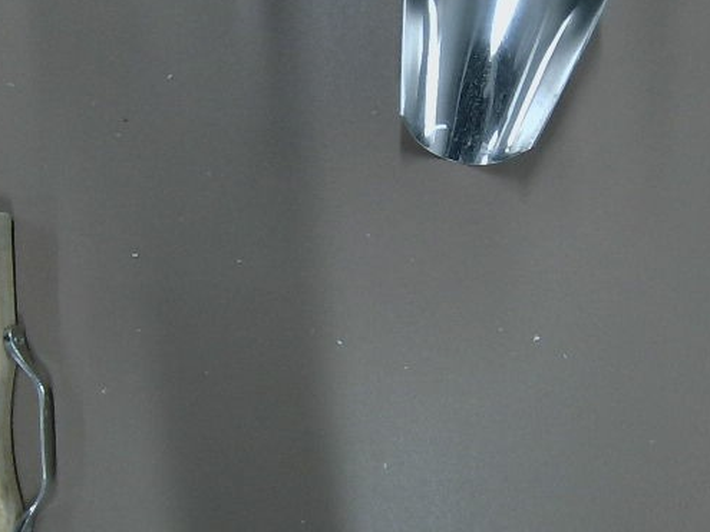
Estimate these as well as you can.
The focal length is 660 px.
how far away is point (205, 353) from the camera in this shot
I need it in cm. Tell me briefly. Around 35.6 centimeters.
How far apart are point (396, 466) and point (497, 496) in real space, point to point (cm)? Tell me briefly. 5.5 centimeters
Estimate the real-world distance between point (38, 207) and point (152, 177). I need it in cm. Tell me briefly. Roughly 6.4 centimeters.
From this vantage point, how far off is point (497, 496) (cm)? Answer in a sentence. I'd estimate 34.8 centimeters.
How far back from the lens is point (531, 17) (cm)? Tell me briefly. Depth: 31.5 centimeters.
